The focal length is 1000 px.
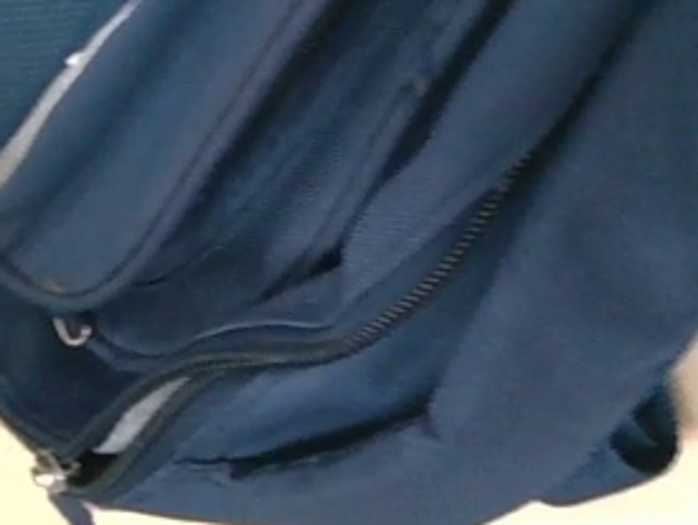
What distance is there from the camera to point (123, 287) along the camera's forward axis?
9.02 inches

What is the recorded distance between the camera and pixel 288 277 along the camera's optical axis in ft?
0.687

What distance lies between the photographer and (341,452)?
213 mm

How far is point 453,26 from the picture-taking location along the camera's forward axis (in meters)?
0.183

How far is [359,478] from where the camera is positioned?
209 millimetres

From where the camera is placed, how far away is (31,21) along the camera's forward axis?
0.235 m

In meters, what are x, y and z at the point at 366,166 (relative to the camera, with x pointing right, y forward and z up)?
(0.003, 0.197, 0.019)

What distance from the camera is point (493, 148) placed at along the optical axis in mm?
178

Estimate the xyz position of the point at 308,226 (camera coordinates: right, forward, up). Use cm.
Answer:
(-0.8, 20.5, 0.7)

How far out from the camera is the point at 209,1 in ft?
0.663

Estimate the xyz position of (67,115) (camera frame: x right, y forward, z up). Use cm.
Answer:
(-6.7, 23.2, 3.5)

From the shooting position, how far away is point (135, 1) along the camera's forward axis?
213mm
